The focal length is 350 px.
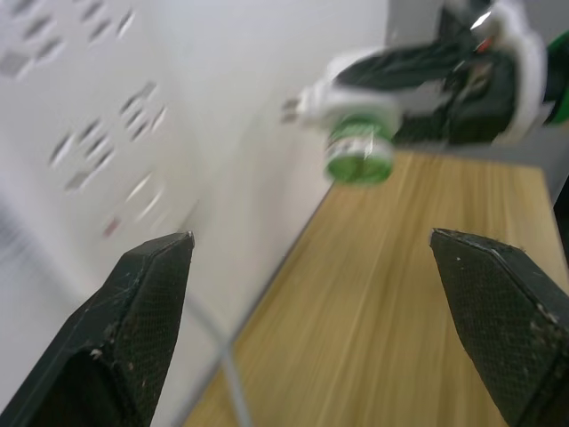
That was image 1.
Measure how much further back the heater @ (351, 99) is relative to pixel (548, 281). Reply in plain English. Close to 13.9 centimetres.
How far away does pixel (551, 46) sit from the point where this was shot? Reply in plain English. I'd estimate 19.9 centimetres.
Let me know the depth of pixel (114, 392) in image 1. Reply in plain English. Roughly 6.1 centimetres.
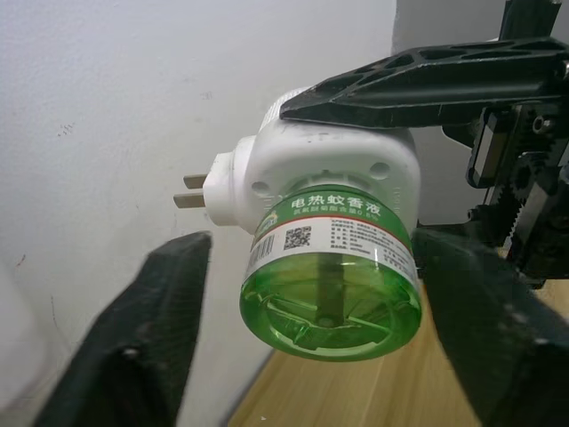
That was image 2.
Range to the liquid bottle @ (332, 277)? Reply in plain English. It's roughly 7.2 centimetres from the lens.
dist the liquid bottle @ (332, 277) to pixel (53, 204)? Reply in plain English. About 13.9 centimetres apart.
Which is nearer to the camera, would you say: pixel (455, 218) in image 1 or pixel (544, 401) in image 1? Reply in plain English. Pixel (544, 401) in image 1, by the look of it.
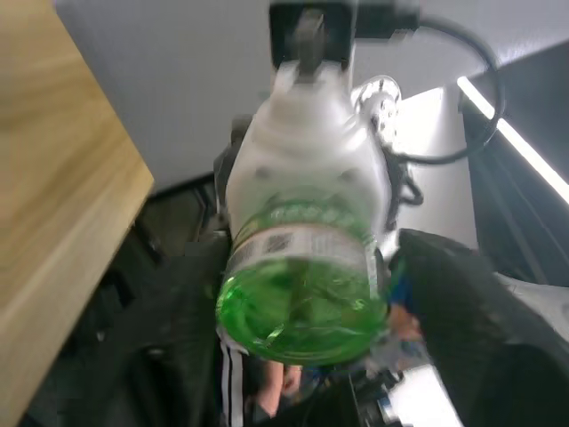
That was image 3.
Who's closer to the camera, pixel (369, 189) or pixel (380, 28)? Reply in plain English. It's pixel (369, 189).
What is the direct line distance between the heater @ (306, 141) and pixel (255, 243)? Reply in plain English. Roughly 3.2 centimetres.
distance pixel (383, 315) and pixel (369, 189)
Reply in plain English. Best guess: 3.8 centimetres.
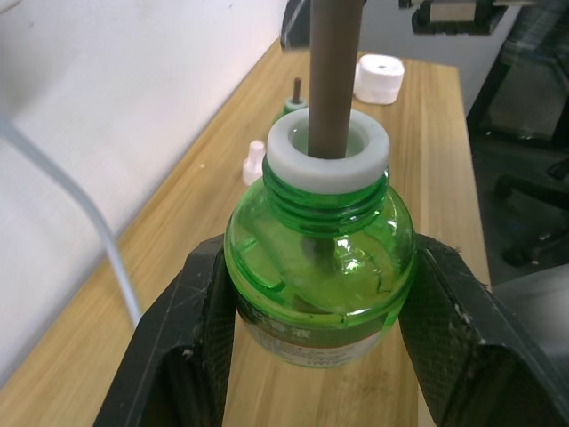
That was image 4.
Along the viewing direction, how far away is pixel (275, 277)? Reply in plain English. Close to 6.8 centimetres.
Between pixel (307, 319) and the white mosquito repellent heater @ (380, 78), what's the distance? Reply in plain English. Estimated: 43.1 centimetres.
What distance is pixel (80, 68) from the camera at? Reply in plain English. Depth: 21.6 centimetres.
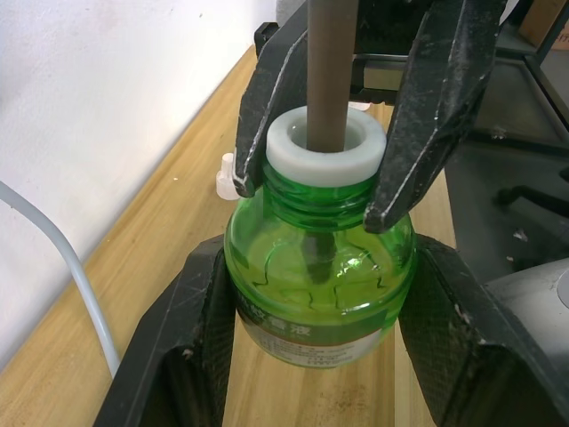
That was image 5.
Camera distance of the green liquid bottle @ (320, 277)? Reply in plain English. The green liquid bottle @ (320, 277) sits about 6.6 centimetres away.
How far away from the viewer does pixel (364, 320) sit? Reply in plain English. Approximately 6.9 centimetres.
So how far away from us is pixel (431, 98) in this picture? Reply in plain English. 6.5 centimetres, roughly.
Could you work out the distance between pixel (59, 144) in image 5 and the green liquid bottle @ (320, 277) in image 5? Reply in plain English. The distance is about 23.5 centimetres.
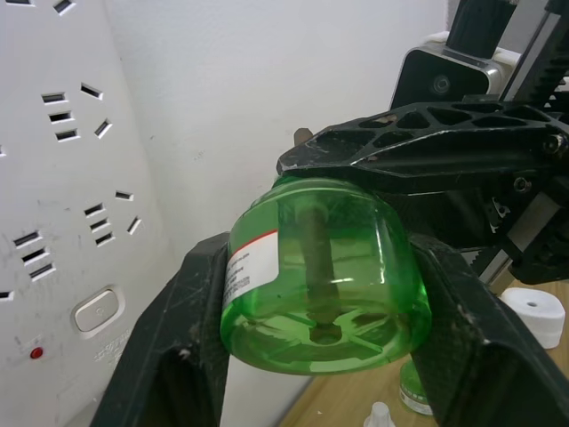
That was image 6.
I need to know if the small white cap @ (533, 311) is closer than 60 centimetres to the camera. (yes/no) yes
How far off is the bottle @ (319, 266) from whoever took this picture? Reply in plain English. The camera is 6.3 centimetres from the bottle @ (319, 266).
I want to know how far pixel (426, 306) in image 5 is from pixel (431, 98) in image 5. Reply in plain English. Looks like 4.1 centimetres.
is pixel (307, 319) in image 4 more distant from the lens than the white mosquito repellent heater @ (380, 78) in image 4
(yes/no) no
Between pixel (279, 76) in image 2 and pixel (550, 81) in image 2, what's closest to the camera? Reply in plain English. Pixel (550, 81) in image 2 is the nearer one.
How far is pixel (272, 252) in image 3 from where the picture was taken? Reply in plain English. Estimated at 7.6 centimetres.
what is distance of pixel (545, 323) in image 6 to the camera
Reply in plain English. Roughly 37.3 centimetres.
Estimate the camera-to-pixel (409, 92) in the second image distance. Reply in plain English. Estimated at 8.9 centimetres.
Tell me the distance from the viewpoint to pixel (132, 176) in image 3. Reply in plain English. The depth is 51.0 centimetres.
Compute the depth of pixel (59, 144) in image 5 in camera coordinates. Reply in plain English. 23.2 centimetres or so.
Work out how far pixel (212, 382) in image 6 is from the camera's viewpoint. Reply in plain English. Somewhere near 6.3 centimetres.
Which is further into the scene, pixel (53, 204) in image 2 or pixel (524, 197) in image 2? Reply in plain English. Pixel (53, 204) in image 2 is further.
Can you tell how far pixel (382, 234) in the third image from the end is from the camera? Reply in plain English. About 7.1 centimetres.
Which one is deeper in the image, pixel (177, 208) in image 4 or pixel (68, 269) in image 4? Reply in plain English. I think pixel (177, 208) in image 4.
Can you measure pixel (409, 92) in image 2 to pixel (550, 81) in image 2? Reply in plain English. Straight line: 3.5 centimetres.
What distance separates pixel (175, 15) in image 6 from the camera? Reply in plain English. Its depth is about 19.5 centimetres.
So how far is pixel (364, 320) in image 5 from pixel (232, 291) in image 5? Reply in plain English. About 2.9 centimetres, straight-line.
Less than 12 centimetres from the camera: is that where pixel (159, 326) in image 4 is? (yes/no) yes
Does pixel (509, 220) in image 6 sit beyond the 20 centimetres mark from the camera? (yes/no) no
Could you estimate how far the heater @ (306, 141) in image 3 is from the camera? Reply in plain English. Depth: 9.5 centimetres.
